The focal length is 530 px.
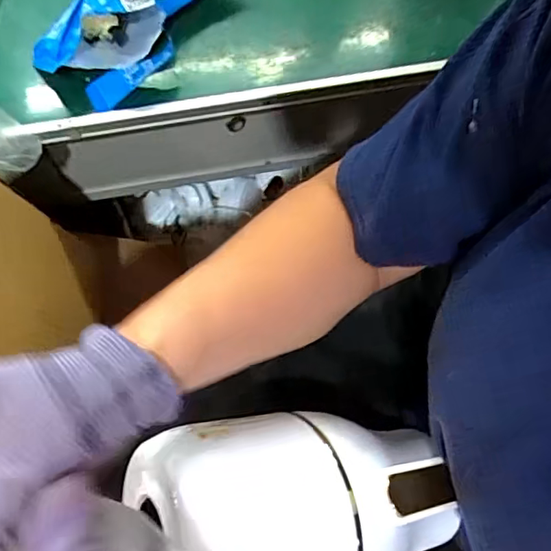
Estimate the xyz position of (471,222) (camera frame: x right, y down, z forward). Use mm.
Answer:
(109, -28, 302)

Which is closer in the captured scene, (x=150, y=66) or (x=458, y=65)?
(x=458, y=65)

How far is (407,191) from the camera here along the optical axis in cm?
31.5

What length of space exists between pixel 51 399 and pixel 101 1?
0.373 m

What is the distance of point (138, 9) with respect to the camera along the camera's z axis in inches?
18.44

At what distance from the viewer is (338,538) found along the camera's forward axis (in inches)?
12.41

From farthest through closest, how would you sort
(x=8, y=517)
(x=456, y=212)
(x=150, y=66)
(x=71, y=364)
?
(x=150, y=66), (x=456, y=212), (x=71, y=364), (x=8, y=517)

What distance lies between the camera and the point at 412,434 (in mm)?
425

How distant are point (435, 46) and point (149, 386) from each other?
0.627 metres

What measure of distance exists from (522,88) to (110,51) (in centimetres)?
36.7

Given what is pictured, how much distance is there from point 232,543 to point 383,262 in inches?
7.62

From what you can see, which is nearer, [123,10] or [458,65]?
[458,65]

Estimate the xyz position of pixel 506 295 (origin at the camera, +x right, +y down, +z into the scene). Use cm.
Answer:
(10.8, 1.0, 25.3)

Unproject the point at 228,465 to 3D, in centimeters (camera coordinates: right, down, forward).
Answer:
(-2.8, 11.2, 30.0)

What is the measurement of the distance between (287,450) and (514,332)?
0.156 m

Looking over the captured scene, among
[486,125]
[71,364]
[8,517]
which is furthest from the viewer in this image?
[486,125]

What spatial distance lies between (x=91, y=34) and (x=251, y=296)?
0.330m

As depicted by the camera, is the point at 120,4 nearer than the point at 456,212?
No

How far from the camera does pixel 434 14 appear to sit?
64.2 cm

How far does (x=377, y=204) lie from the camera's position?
33.2 cm

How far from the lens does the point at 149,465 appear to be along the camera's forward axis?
315 mm

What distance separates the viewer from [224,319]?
28.4 cm

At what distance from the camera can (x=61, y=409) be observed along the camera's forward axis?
8.21 inches
